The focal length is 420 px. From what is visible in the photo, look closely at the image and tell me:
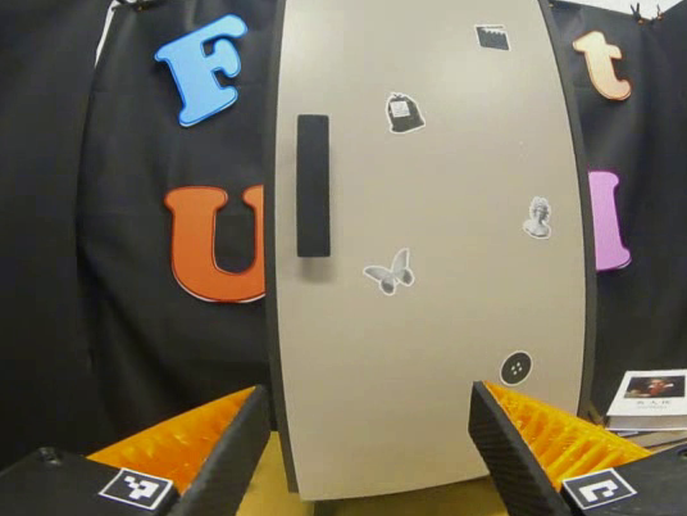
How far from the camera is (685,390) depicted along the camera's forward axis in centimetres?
49.4

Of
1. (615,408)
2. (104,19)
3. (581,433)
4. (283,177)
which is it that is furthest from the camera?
(104,19)

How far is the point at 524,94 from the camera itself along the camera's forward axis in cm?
41.3

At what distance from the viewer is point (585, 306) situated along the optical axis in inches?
16.29

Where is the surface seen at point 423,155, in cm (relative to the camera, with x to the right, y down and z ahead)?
(8.0, -11.6, 39.5)

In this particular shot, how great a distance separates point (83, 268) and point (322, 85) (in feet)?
2.615

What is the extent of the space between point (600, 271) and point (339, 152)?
840 millimetres

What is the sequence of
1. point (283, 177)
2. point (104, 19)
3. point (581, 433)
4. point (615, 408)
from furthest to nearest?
point (104, 19) > point (615, 408) > point (283, 177) > point (581, 433)

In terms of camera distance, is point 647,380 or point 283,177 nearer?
point 283,177

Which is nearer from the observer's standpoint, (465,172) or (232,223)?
(465,172)

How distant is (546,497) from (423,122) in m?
0.396

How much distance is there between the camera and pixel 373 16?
1.283ft

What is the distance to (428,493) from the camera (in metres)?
0.541

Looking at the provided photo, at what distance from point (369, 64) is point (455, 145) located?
135 mm

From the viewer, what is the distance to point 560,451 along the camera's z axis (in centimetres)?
9.1

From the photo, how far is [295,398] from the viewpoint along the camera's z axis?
1.229 ft

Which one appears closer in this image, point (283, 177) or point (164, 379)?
point (283, 177)

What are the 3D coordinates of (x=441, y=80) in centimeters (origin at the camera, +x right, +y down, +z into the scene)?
(10.6, -21.9, 40.0)

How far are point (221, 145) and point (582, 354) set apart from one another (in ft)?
2.843

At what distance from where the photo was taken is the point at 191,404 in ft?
2.875

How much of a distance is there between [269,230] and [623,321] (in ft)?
3.135

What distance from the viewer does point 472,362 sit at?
0.400 metres

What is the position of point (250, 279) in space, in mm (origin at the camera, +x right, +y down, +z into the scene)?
(-199, 54, 862)
